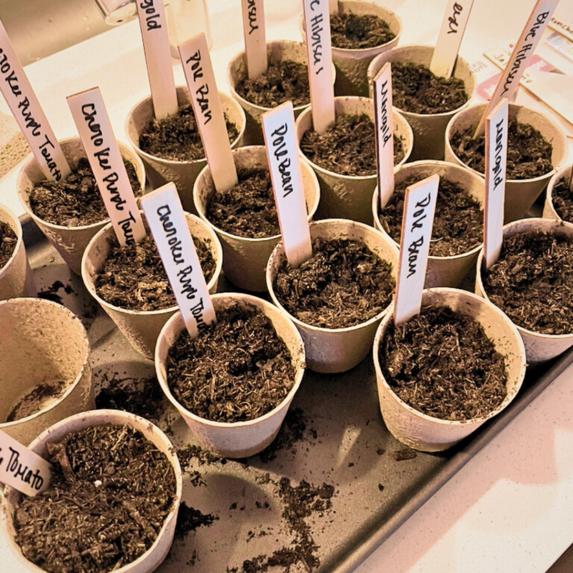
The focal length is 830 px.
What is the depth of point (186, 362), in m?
0.463
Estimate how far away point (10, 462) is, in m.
0.392
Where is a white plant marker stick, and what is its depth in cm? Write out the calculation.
Location: (495, 181)
Opposite edges: (488, 268), (504, 97)
Size in the image = sqrt((504 - 488)^2 + (268 - 97)^2) = 172 px
Actual size ≈ 9.4 cm
Distance = focal length * actual size / size in the image = 830 * 9.4 / 172 = 45.4 cm
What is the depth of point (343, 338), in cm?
46.4
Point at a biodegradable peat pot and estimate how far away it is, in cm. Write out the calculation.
Location: (236, 430)
Opposite edges: (232, 456), (239, 294)
Size in the image = sqrt((239 - 232)^2 + (456 - 294)^2) = 162 px
Actual size ≈ 8.9 cm
Distance = focal length * actual size / size in the image = 830 * 8.9 / 162 = 45.6 cm
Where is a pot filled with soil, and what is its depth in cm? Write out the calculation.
Location: (233, 374)
Opposite edges: (219, 455), (245, 294)
Size in the image = sqrt((245 - 219)^2 + (455 - 294)^2) = 163 px
Actual size ≈ 9.0 cm
Distance = focal length * actual size / size in the image = 830 * 9.0 / 163 = 45.8 cm
